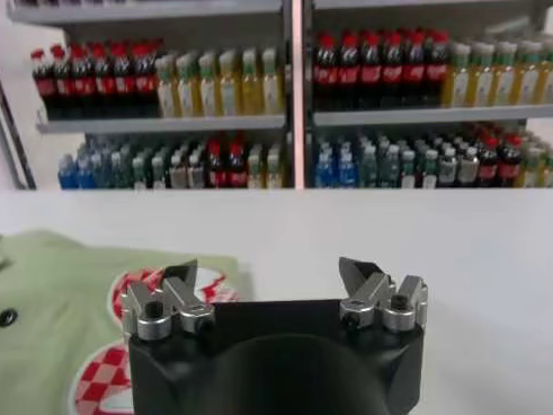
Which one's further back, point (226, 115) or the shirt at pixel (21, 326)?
Point (226, 115).
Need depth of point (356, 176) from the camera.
1.34 meters.
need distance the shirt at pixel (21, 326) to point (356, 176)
1.18 meters.
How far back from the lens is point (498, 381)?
0.22 meters.
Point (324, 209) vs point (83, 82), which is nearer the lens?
Point (324, 209).
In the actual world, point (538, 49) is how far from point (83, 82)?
1.49 meters.
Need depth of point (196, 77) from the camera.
1.27 meters.
